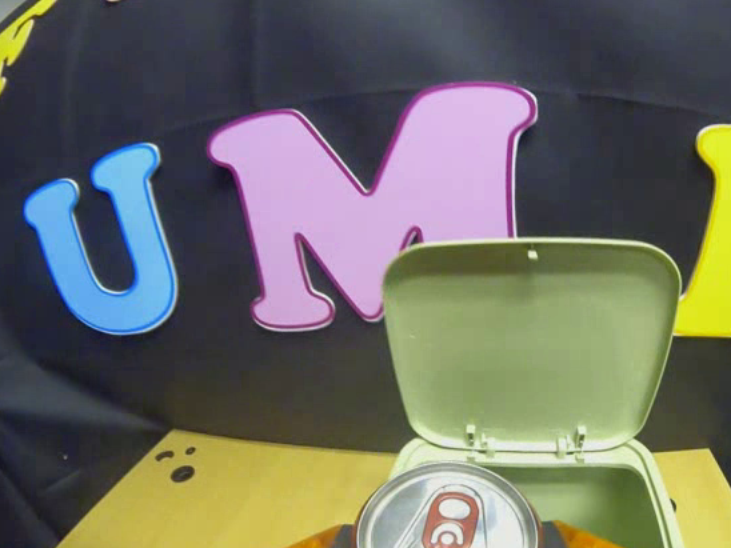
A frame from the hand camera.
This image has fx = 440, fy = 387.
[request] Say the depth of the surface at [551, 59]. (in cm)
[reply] The depth is 34.0 cm.
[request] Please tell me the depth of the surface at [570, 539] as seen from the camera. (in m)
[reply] The camera is 0.101 m from the surface at [570, 539].
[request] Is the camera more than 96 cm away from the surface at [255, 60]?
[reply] Nope
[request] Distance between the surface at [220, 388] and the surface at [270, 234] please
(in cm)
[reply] My estimate is 34.5 cm.
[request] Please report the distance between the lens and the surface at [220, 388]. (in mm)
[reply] It's 672 mm away.
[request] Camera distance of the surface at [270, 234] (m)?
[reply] That's 0.494 m.
